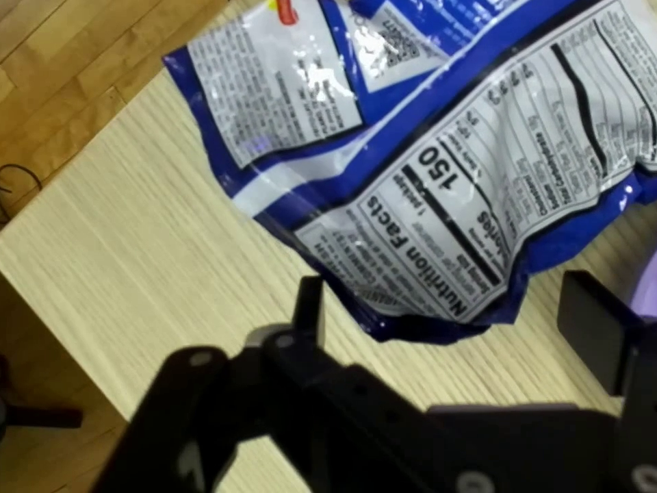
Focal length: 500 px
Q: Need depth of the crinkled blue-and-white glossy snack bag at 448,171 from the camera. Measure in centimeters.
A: About 12.8 cm.
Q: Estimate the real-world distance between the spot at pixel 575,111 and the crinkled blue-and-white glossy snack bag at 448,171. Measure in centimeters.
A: About 3.8 cm.
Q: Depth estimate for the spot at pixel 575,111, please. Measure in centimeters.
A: About 12.9 cm.
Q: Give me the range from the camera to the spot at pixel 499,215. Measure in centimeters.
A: About 13.4 cm.
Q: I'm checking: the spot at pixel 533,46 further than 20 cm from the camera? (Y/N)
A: N.
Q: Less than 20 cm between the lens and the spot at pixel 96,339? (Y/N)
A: N.
